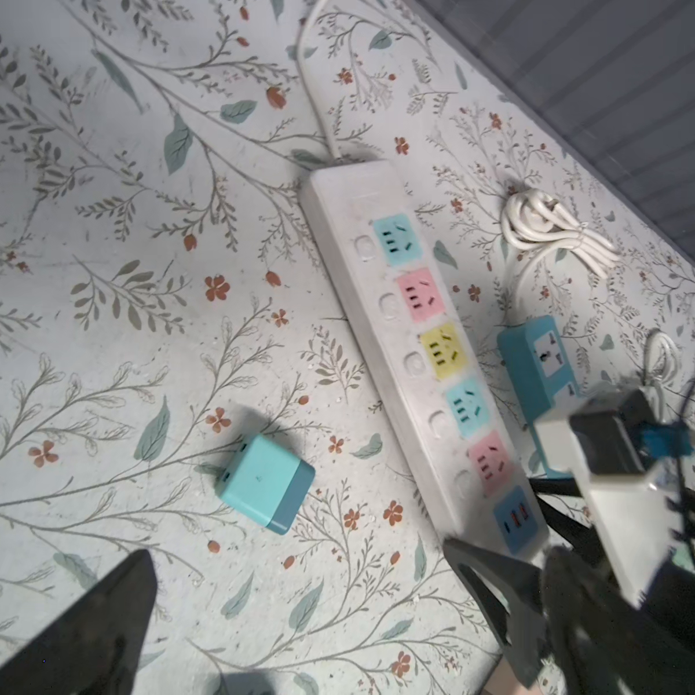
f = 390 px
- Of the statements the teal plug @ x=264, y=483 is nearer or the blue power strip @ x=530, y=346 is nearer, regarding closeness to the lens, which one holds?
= the teal plug is nearer
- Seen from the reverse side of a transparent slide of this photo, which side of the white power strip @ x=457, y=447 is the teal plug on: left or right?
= right
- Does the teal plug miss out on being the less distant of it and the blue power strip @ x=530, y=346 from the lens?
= no
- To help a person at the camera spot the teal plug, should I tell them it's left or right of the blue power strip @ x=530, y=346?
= left
